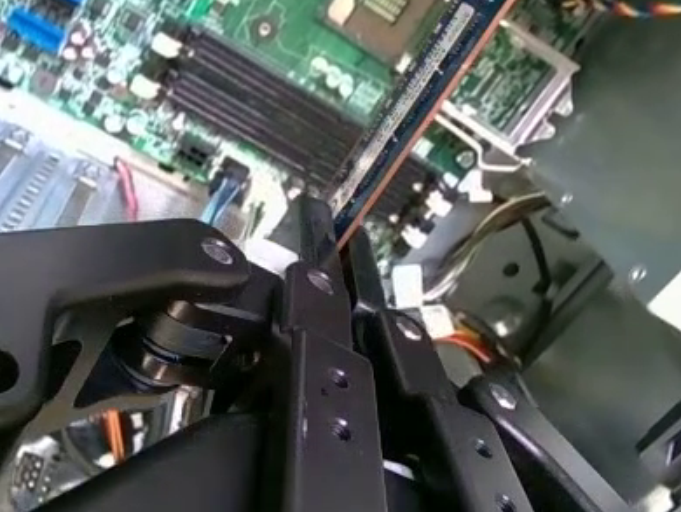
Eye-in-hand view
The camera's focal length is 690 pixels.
* **pixel (271, 408)-the ram at (433, 93) closer to camera:** pixel (271, 408)
* **how much farther pixel (479, 91) is than pixel (213, 505) (inches):** 10.4
* **estimated depth of pixel (266, 140) (inches):** 13.0
* **the ram at (433, 93) to pixel (266, 140) dist (inches):** 7.9
* **distance between pixel (472, 119) and pixel (213, 505) (inches):** 11.0
* **distance camera to pixel (433, 53) (inches):** 5.6
* **pixel (144, 331) range from camera (inches):** 3.9
* **pixel (472, 119) camera depth (inches):** 12.8
